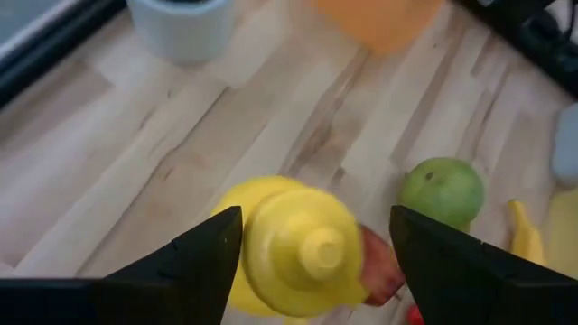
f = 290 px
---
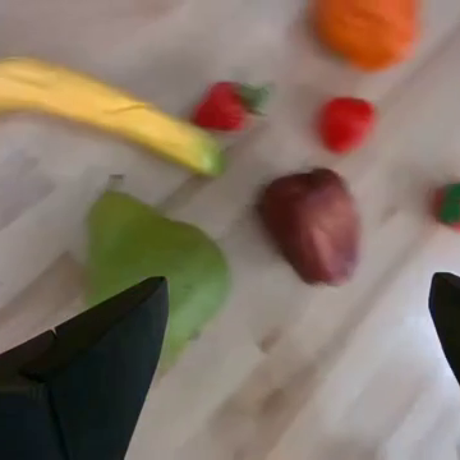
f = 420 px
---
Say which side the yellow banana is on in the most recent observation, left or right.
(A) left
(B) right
(A) left

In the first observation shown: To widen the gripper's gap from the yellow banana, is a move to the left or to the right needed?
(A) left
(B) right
(A) left

